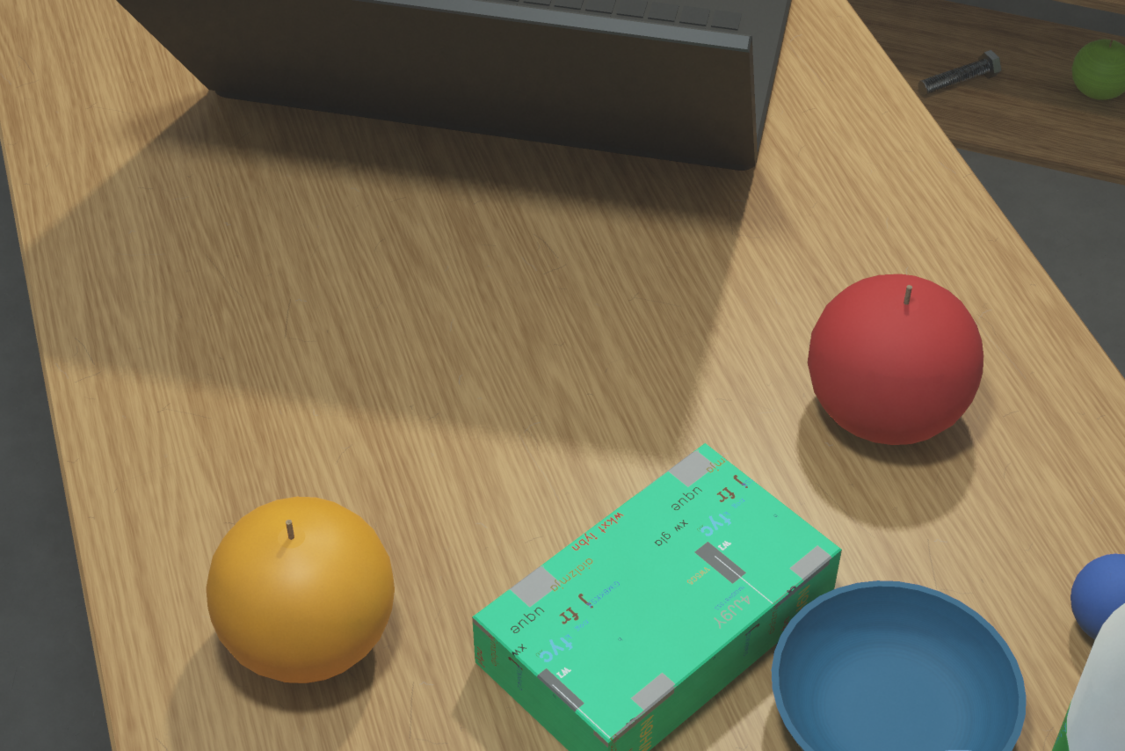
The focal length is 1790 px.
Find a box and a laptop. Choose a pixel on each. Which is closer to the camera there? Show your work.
Box: pixel (654, 607), depth ≈ 75.0 cm
Laptop: pixel (501, 66), depth ≈ 87.9 cm
Compare the depths: 75.0 < 87.9
Answer: box
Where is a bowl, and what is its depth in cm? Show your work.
Location: (896, 674)
Edge pixels: (772, 665), (1018, 665)
Apparent span = 1018 − 772 = 246 px
Actual span ≈ 10.2 cm
Distance from the camera = focal length × actual span / apparent span = 1790 × 10.2 / 246 = 74.2 cm
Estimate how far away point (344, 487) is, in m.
0.839
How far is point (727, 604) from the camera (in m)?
0.751
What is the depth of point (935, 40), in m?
2.417
